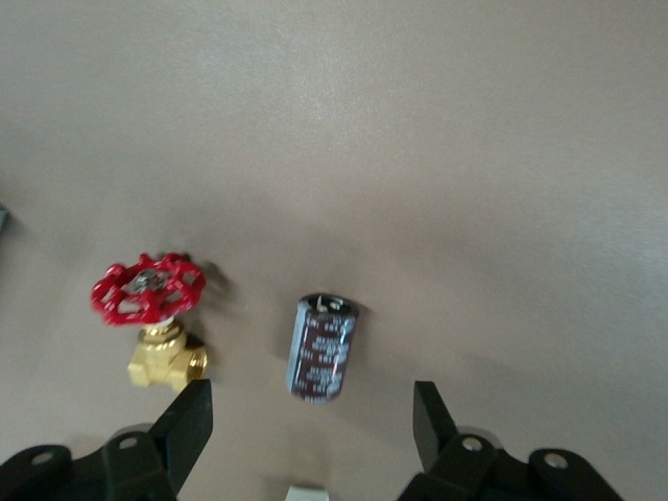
Please report the distance between the lens and point <123, 92>.
Answer: About 20.5 centimetres.
distance camera point <288, 239>
Answer: About 20.8 centimetres.
Which sits further from the lens, point <630, 479> or point <53, 284>?
Answer: Point <53, 284>.
Give the depth of point <71, 130> relative to the camera.
Answer: About 21.5 centimetres.
Please tell me the depth of point <242, 243> as seen from the camera.
Answer: About 21.3 centimetres.
